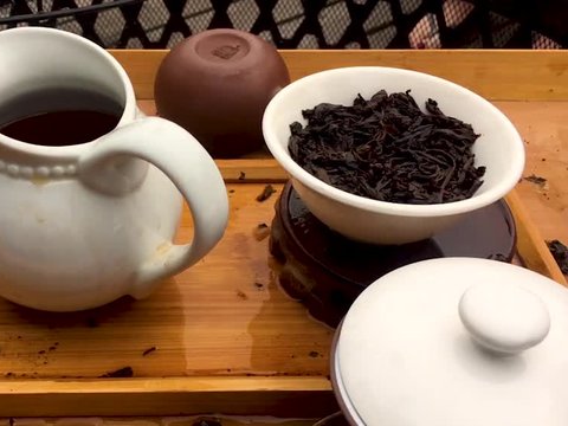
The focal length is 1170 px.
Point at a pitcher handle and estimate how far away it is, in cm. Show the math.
Location: (184, 176)
Edges: (143, 120), (195, 262)
Size in pixels = √((195 - 143)² + (262 - 120)²) = 151 px
True size ≈ 5.4 cm
Depth = focal length · true size / size in pixels = 1170 · 5.4 / 151 = 41.8 cm
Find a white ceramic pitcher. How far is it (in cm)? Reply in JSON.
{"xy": [72, 188], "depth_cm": 43.0}
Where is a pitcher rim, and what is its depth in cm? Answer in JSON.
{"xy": [26, 144], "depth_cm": 42.2}
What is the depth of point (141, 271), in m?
0.455
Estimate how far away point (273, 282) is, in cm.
50.3
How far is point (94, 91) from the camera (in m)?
0.467
